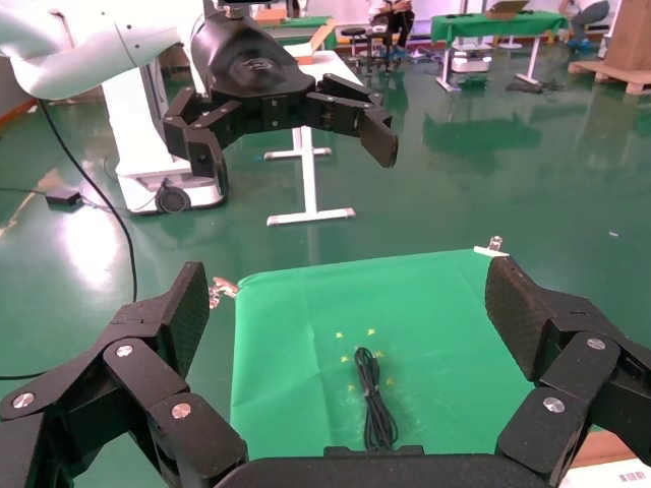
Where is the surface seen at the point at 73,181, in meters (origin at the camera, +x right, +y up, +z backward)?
(-0.992, 0.246, -1.726)

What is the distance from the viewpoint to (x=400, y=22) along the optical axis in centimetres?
336.9

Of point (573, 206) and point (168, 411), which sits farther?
point (573, 206)

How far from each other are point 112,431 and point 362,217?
1.235m

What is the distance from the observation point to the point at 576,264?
1.036m

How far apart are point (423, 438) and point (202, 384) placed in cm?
37.3

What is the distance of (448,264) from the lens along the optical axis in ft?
3.207

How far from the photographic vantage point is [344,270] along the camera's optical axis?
96.9cm

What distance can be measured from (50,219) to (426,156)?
134.3 centimetres

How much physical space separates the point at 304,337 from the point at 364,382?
0.497ft

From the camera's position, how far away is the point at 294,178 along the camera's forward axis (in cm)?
159.8

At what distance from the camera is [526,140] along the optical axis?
1786mm

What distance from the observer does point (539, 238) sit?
1.148m

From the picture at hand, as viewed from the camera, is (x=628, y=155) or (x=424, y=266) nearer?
(x=424, y=266)

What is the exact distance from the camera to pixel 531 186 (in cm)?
142.8

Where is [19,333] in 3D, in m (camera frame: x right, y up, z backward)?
(-0.675, -0.199, -0.959)

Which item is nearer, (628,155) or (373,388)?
(373,388)

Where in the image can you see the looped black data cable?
(371, 391)
